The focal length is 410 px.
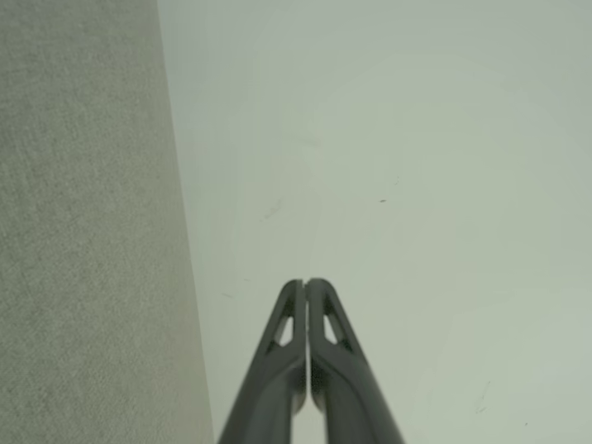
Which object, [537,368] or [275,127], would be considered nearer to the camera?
[275,127]

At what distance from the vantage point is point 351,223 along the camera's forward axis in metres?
0.595

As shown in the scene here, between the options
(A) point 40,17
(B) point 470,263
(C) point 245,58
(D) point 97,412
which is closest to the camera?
(A) point 40,17

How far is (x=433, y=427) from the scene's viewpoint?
2.499ft

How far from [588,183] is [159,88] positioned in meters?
0.570

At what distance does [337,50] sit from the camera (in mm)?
496

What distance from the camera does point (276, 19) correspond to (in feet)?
1.582

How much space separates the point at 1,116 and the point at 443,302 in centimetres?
63.1

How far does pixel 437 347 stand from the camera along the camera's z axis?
687 millimetres

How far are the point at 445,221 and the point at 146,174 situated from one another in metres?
0.443

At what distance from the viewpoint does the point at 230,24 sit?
483 millimetres

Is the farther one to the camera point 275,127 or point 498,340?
point 498,340

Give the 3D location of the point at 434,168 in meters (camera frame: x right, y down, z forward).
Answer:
(0.188, -0.074, 0.557)

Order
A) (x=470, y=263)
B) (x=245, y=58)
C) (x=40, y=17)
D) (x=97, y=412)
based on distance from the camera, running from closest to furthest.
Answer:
(x=40, y=17)
(x=97, y=412)
(x=245, y=58)
(x=470, y=263)

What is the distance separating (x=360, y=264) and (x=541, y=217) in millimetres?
268

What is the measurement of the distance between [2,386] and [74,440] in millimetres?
65

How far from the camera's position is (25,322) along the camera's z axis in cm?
16.6

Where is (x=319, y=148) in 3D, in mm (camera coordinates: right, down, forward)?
(31, -99, 547)

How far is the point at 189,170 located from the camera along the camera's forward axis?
1.842ft

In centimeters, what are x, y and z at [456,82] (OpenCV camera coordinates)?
(20.1, -17.6, 51.0)

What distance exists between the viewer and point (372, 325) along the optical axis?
0.673 metres

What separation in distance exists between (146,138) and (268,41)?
26.6cm
